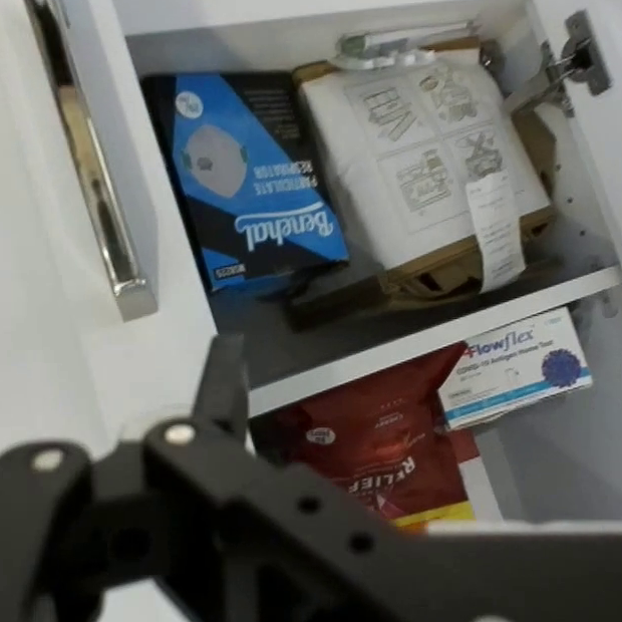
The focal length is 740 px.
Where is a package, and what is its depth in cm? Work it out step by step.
Position in the image: (240, 148)
Endpoints: (215, 73), (281, 285)
Apparent size = √((281 - 215)² + (285 - 73)²) = 222 px
Real size ≈ 17.5 cm
Distance from the camera = focal length × real size / apparent size = 740 × 17.5 / 222 = 58.3 cm
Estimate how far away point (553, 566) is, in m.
0.090
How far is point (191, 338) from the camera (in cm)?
40.6
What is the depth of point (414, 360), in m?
0.535
